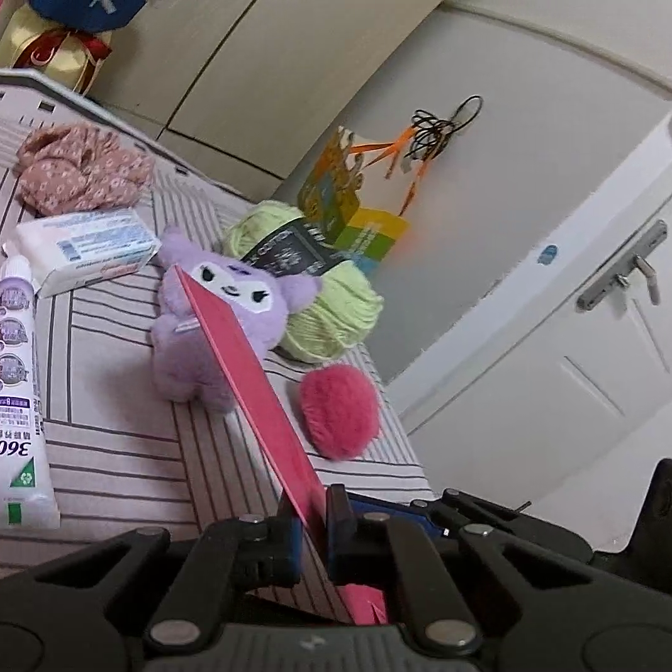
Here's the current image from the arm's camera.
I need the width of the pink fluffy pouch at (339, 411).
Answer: 5.1 cm
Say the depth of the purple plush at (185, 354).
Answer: 22.6 cm
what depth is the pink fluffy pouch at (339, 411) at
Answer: 27.7 cm
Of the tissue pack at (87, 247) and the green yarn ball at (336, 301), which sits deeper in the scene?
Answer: the green yarn ball
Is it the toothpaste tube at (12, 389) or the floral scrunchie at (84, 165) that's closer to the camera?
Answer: the toothpaste tube
